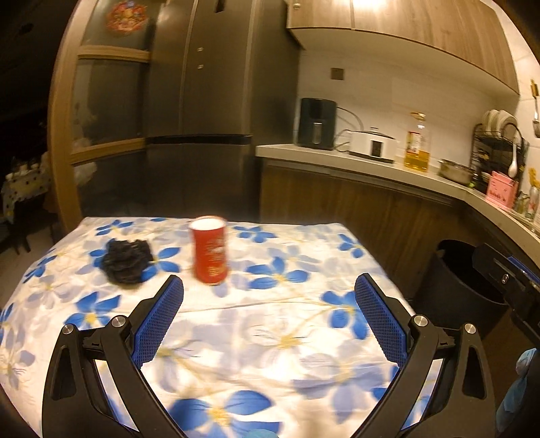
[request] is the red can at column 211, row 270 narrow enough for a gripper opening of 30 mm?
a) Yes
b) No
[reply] b
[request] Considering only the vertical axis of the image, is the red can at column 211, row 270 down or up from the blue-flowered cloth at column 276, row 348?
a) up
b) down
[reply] a
